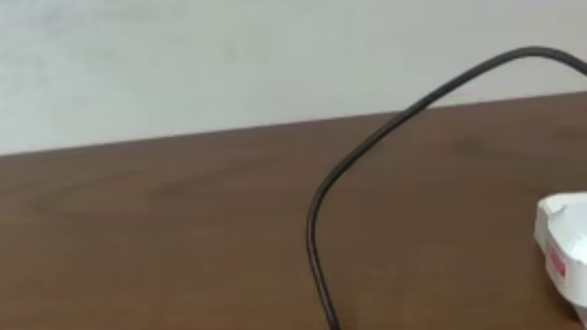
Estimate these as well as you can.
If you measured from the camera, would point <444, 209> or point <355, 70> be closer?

point <444, 209>

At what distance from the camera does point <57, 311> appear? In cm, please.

~41 cm

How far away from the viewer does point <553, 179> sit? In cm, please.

~48 cm

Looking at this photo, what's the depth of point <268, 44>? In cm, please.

~59 cm

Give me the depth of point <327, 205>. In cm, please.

~49 cm

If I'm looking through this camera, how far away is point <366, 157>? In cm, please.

~55 cm

